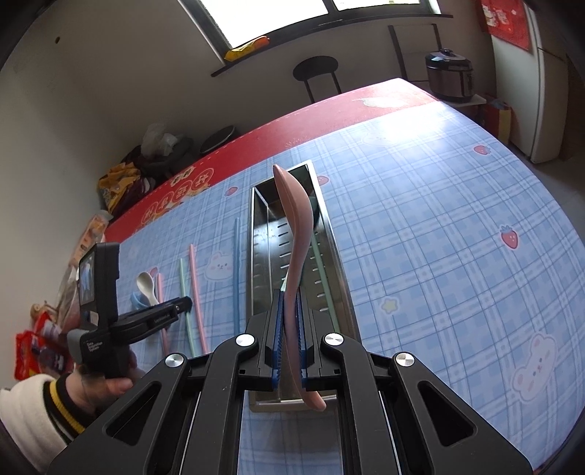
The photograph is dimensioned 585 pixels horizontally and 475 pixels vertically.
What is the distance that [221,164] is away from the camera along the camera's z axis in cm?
52.2

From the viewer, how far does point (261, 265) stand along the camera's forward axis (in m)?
0.250

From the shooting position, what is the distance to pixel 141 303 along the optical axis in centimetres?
33.8

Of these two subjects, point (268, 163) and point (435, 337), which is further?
point (268, 163)

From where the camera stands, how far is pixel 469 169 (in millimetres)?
219

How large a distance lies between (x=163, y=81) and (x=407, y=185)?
4.499ft

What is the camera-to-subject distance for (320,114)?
46.5cm

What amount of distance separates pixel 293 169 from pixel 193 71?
3.805 ft

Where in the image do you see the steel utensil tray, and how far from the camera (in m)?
[255,255], 0.246 m

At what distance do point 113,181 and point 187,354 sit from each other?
1.140 m

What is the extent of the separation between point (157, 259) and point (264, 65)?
3.668 ft

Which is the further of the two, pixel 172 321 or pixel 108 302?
pixel 172 321

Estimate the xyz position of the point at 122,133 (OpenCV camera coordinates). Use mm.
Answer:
(-1097, -721, 1065)

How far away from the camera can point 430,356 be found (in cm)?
14.4

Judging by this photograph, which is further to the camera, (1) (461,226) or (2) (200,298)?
(2) (200,298)

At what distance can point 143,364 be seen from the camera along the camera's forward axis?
10.43 inches

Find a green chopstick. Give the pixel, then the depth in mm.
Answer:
(321,266), 240 mm

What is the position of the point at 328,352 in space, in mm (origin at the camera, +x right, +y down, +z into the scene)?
(14, 39, 74)

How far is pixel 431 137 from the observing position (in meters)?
0.280

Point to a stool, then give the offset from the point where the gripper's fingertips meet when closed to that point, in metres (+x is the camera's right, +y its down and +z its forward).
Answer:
(317, 71), offset (0.148, -0.914, 0.775)

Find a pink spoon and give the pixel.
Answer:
(294, 226)
